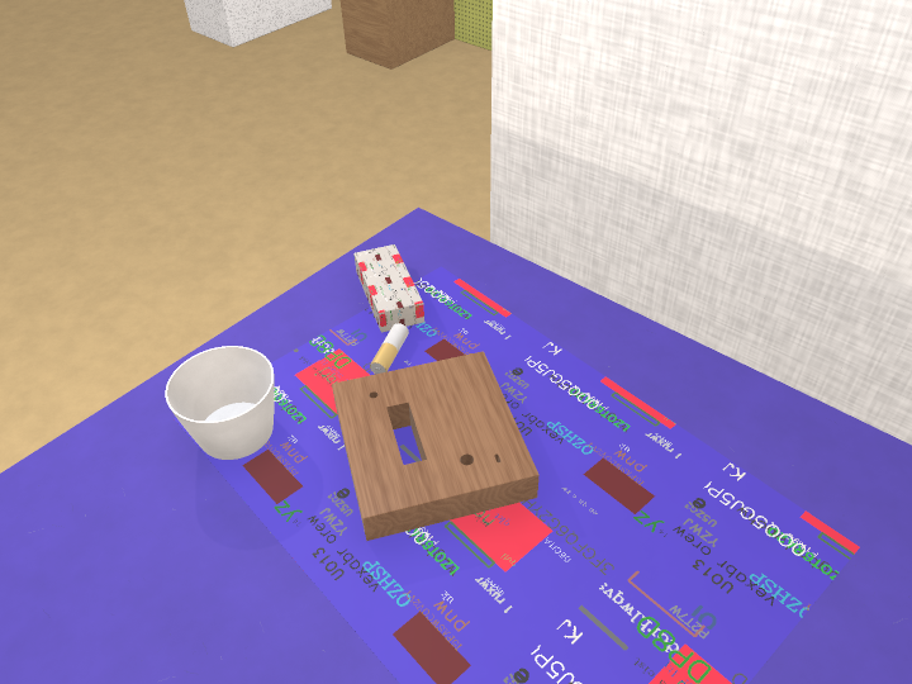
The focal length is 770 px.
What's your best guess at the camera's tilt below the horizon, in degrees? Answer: 43 deg
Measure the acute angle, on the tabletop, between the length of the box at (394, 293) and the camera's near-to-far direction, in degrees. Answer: 18 deg
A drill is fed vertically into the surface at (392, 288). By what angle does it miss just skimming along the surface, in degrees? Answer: 90 deg
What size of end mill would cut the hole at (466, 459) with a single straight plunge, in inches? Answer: 0.5 in
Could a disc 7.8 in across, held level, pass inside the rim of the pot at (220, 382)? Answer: No
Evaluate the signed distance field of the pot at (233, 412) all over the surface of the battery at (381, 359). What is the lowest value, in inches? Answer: 4.6 in
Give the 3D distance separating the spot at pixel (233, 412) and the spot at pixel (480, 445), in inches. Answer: 11.1 in
